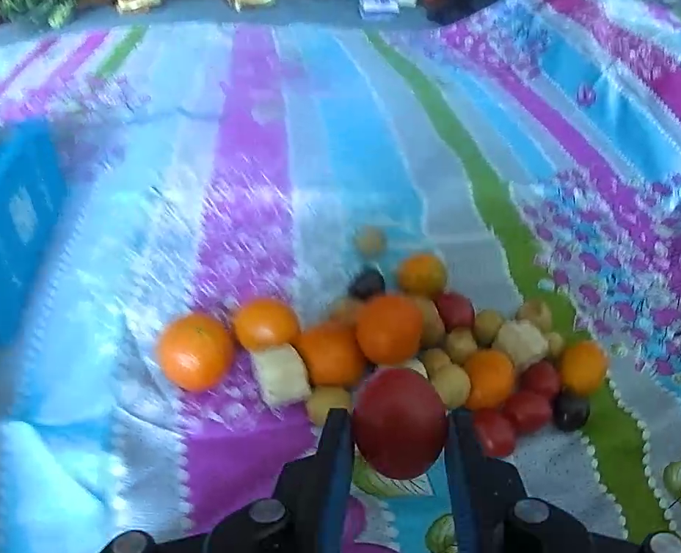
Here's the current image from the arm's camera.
Prompt: Find the distance between the red tomato at (401, 422) and the bed at (657, 160). A rough figure will do.
Response: approx. 609 millimeters

Prompt: Find the distance between the spot at pixel (26, 505) and the spot at pixel (122, 496). A rough figure will do.
Response: approx. 59 millimeters

Prompt: Find the distance between the spot at pixel (613, 381) and the spot at pixel (486, 47). A rough figure will do.
Response: approx. 750 millimeters

Prompt: Find the distance between the spot at pixel (212, 436) and the spot at pixel (598, 453). A rough figure will do.
Response: approx. 233 millimeters

Prompt: I want to know how far the bed at (657, 160) is from the camera. A rough figure will do.
Response: approx. 498 millimeters

Prompt: What distance is the red tomato at (401, 422) from the camera at? A rough figure will do.
Response: approx. 106 millimeters

Prompt: Estimate depth: the spot at pixel (486, 47). A rough figure will do.
Response: approx. 789 millimeters

Prompt: is the spot at pixel (598, 453) further away than 500 millimeters from cam
Response: no

